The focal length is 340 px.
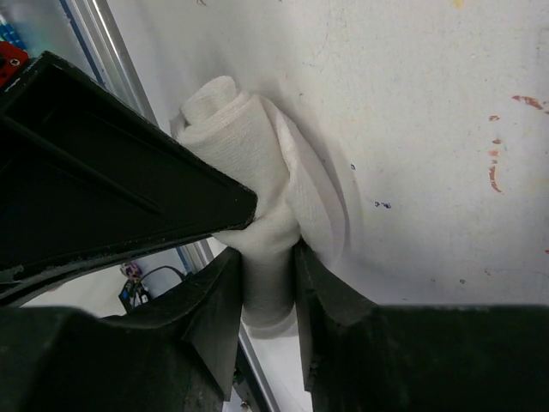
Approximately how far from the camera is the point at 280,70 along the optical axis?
0.120 m

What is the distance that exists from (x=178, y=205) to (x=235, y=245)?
1.04 inches

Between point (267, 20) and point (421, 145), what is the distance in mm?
67

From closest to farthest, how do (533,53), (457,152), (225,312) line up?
(533,53), (457,152), (225,312)

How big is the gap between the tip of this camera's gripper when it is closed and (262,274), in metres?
0.019

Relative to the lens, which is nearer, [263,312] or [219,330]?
[219,330]

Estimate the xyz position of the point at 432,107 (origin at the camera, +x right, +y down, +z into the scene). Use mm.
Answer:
(38, -24, 84)

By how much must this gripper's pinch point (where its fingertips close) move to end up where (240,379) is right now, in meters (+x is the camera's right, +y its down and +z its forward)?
(-0.039, 0.171, 0.212)

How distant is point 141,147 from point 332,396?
0.096 meters

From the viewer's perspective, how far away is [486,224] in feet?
0.287

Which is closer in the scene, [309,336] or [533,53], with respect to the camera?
[533,53]

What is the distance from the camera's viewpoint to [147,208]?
0.370ft

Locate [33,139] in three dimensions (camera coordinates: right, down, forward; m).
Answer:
(-0.070, -0.018, 0.094)

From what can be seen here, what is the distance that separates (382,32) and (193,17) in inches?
3.75

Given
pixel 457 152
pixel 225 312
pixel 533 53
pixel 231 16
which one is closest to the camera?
pixel 533 53

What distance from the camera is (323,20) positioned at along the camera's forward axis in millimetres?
97

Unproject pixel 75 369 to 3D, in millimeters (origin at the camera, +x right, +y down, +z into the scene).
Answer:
(-23, 18, 37)

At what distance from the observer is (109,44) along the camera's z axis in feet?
0.769

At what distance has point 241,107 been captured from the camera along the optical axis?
0.381 ft

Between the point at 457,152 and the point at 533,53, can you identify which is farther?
the point at 457,152

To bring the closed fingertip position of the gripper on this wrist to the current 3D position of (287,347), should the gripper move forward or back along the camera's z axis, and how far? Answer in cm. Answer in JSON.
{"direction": "forward", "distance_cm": 9.5}

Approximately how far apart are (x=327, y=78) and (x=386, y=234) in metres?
0.056

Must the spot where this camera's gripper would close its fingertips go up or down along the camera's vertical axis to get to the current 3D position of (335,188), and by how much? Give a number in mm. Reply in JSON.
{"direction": "up", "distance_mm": 24}

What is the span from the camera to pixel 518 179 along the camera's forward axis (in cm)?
7.7

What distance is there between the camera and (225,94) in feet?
0.393

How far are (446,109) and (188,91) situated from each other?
0.138m

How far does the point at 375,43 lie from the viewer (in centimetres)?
8.8
